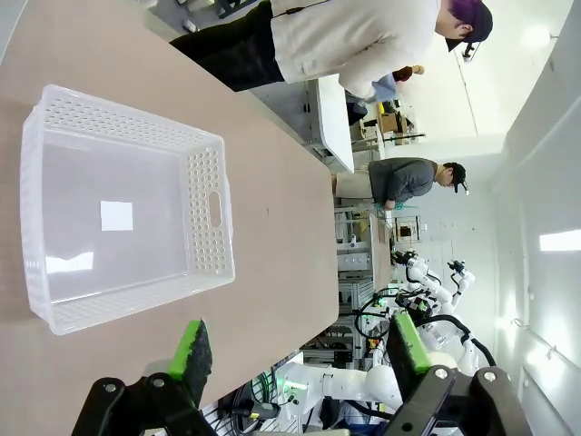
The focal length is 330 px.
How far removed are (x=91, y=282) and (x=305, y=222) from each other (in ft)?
2.249

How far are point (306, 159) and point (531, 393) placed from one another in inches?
155.92

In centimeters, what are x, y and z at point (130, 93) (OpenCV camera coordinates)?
(-21.8, -17.7, 38.9)

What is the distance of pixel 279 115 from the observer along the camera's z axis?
2.919 m

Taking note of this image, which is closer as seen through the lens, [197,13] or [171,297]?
[171,297]

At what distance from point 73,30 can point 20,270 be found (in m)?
0.286

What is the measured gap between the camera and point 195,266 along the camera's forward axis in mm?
482

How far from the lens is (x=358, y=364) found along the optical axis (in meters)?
2.443

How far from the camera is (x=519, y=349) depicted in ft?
10.648

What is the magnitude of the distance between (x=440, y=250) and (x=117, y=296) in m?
4.734

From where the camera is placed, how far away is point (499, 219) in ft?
13.639

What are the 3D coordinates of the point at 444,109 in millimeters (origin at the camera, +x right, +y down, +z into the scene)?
(1977, -1452, 3734)

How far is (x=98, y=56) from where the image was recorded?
1.091 ft

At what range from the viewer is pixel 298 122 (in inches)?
123.64

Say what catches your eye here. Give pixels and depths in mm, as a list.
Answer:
- basket (211, 222): 476 mm

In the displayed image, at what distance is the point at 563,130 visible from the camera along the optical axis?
235.0cm

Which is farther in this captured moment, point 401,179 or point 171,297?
point 401,179

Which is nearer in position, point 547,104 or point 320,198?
point 320,198
